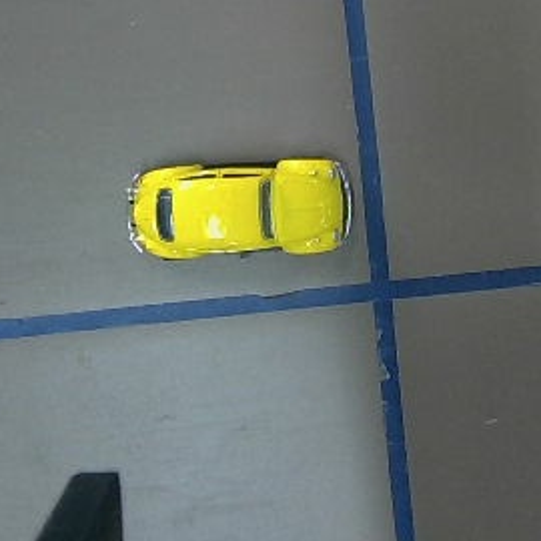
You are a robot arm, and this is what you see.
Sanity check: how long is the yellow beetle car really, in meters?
about 0.114 meters

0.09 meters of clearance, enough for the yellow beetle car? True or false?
true

